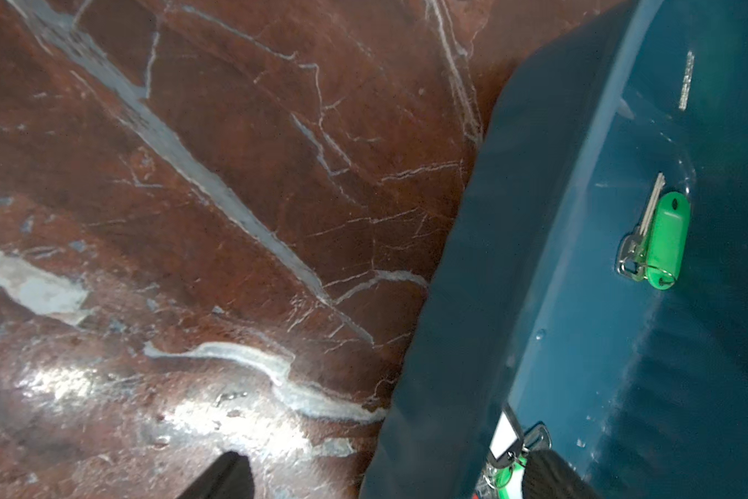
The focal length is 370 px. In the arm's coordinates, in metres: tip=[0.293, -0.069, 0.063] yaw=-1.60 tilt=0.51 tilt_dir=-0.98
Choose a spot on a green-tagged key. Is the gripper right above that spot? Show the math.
Green-tagged key: at (670, 224)
Where the gripper would land: (329, 377)
Offset right in the image ≈ 0.182 m
Offset up in the image ≈ 0.048 m
Image right, in the arm's axes = (cos(yaw), sin(yaw)) = (cos(-1.60), sin(-1.60)) = (-0.029, -1.000)
Image up, in the arm's axes = (-sin(yaw), cos(yaw)) = (1.000, -0.029)
Move = offset right × image right + offset up × image up = 0.182 × (-0.029, -1.000) + 0.048 × (1.000, -0.029) = (0.043, -0.183) m
New position = tip + move = (0.293, -0.069) + (0.043, -0.183) = (0.336, -0.252) m
Distance to move = √(0.043² + (-0.183)²) = 0.188 m
Lined up (within 0.02 m)? 0.188 ≥ 0.02, so no
